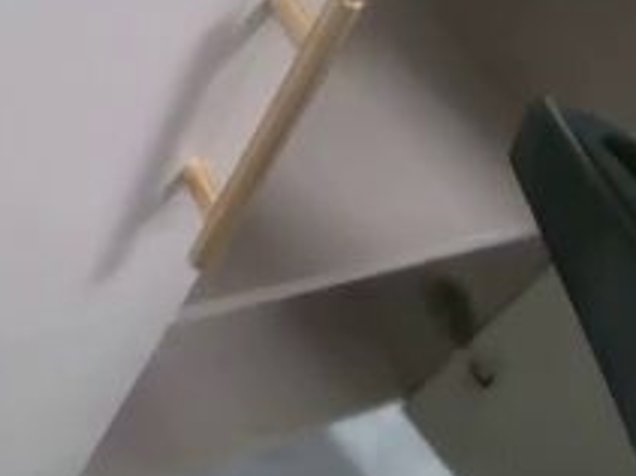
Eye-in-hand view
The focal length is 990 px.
From this vantage point, how far off is the point at (113, 438) in cm? Return JSON.
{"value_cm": 79.4}
Estimate the true distance between the point at (49, 176) and the point at (43, 266). I need it in cm. Return JSON.
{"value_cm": 6.5}
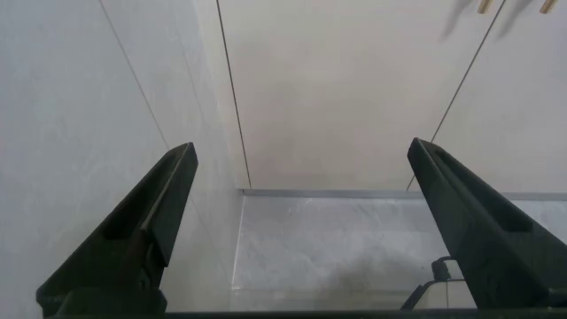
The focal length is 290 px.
From this vantage point, how far off is the point at (66, 212) in cm? Return JSON.
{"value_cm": 18.2}
Estimate the true distance between the point at (311, 45) and the point at (65, 154). I need it in cm. Return JSON.
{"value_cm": 36.7}
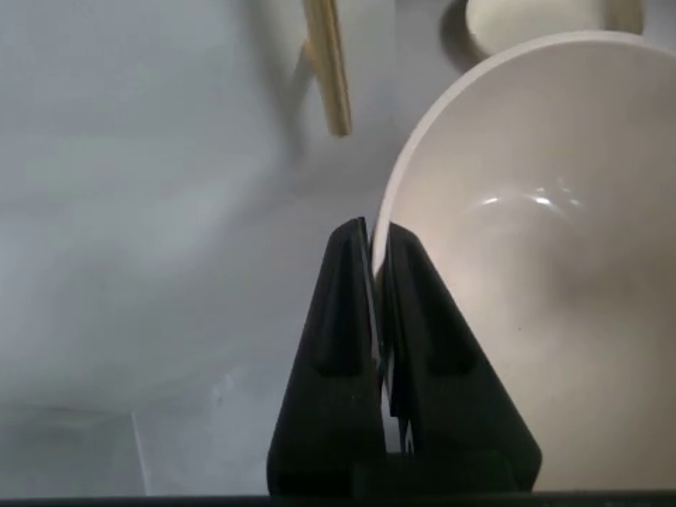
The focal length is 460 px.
From this vantage point, how far off is the point at (80, 316) in cm? Return JSON.
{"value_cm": 33.7}
Estimate the true distance between the point at (587, 326) and the point at (80, 316). I need it in cm. Return JSON.
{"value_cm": 33.1}
